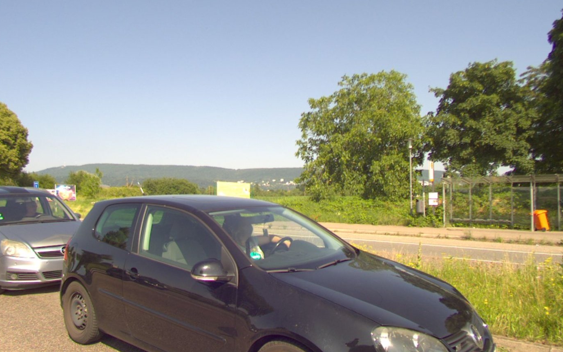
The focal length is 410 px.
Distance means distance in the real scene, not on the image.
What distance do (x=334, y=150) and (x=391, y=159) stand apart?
148 inches

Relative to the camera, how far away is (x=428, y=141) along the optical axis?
28665mm

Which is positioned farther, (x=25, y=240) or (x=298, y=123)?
(x=298, y=123)

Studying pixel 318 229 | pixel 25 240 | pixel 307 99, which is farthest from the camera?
pixel 307 99

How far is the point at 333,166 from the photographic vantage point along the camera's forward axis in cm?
2961

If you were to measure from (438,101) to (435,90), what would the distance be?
77cm

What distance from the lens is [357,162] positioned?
28.9m

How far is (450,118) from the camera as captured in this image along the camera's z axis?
27.0m

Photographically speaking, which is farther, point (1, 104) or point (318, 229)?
point (1, 104)

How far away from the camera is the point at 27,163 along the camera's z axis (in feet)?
209

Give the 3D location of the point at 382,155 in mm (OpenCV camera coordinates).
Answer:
(6808, -1341, 28928)

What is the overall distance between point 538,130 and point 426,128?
9342 millimetres

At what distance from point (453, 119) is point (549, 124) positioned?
732 cm

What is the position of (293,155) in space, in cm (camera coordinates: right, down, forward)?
(91, -157, 3247)

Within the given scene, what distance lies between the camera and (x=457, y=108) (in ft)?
92.1

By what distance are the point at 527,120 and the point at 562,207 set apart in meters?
7.13

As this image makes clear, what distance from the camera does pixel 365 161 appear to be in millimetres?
29506

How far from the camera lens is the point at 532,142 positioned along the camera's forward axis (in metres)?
28.5

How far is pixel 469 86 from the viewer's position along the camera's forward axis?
27262mm

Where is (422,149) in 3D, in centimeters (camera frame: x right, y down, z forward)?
(1054, -194, 3231)

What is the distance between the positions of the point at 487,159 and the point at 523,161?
202 cm

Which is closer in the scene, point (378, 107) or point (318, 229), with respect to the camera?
point (318, 229)

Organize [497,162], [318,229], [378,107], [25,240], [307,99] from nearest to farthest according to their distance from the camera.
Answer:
[318,229]
[25,240]
[497,162]
[378,107]
[307,99]
